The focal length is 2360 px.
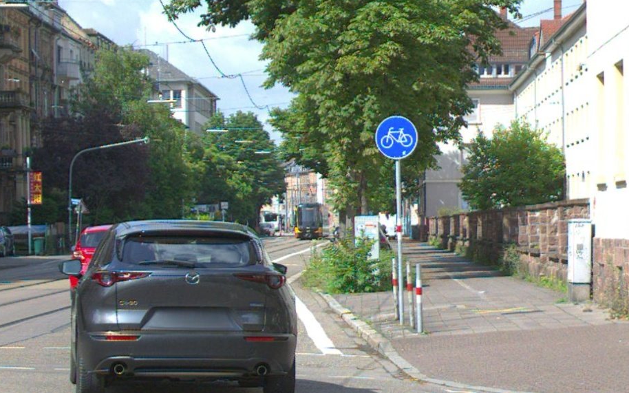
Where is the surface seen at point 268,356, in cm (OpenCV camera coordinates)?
(-36, 124, 1841)

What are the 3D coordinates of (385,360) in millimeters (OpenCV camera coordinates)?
(815, 1876, 27193)

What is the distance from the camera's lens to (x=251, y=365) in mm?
18344

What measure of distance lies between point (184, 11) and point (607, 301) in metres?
35.4

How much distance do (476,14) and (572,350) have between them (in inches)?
1360

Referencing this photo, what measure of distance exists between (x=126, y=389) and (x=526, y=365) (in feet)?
23.6

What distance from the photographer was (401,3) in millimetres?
52862

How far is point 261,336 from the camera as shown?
1844 centimetres

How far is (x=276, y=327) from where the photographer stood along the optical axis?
60.4 ft

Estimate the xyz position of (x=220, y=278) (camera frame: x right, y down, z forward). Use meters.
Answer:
(-0.73, 0.63, 18.42)

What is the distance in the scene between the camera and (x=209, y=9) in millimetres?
67574

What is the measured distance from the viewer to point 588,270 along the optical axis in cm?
4118

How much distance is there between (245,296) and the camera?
1844 cm

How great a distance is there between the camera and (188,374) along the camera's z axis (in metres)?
18.4

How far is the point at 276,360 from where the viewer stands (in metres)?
18.5

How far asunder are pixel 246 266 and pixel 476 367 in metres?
6.94
